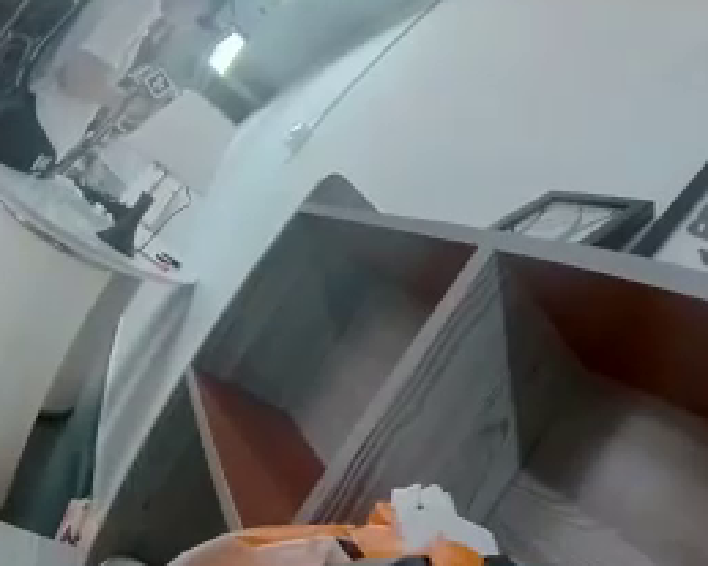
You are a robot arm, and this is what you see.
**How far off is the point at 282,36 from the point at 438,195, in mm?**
3373 millimetres.

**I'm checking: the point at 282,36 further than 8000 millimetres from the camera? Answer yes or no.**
No.

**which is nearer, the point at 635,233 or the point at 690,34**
The point at 635,233.

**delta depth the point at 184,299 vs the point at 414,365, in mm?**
1228 millimetres.

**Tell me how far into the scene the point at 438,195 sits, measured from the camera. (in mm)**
568 millimetres.

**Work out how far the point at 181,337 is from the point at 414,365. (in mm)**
1131 millimetres.

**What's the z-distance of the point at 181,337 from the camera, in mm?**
1187 millimetres.

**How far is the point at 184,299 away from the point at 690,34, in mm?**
1469 millimetres.

